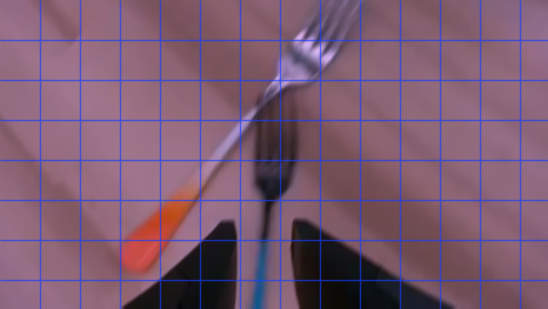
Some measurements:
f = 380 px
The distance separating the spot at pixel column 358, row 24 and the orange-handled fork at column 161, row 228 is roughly 15.9 centimetres.
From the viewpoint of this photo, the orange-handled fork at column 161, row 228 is 21.1 centimetres away.
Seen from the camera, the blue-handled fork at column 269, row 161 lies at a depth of 20.9 centimetres.
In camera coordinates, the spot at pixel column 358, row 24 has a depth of 21.8 centimetres.
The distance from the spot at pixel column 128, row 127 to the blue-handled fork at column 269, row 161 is 9.1 centimetres.
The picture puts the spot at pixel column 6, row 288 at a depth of 22.0 centimetres.
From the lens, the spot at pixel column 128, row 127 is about 22.7 centimetres away.
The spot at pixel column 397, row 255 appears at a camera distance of 19.5 centimetres.
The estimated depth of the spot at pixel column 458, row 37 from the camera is 21.0 centimetres.
